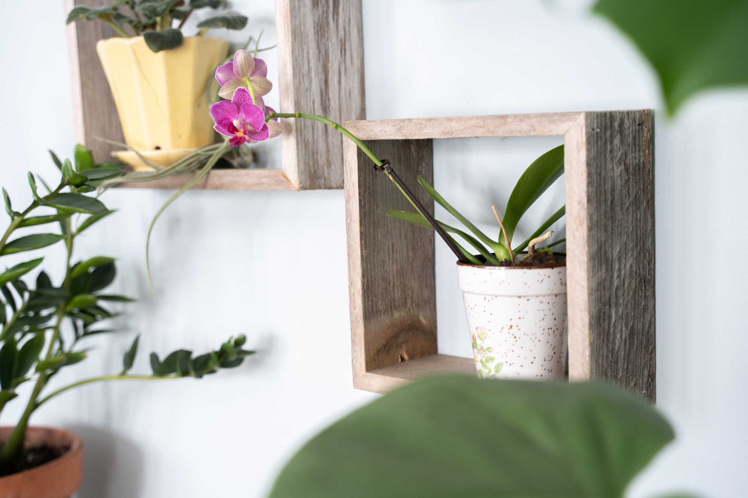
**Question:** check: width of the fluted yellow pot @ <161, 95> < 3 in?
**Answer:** no

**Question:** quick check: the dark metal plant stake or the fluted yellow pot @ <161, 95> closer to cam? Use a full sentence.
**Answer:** Of the fluted yellow pot @ <161, 95> and the dark metal plant stake, the one nearer the lens is the dark metal plant stake.

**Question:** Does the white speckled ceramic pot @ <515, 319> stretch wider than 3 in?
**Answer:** yes

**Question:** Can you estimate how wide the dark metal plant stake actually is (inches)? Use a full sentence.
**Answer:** To fit around the dark metal plant stake, the fingers should spread 0.2 in.

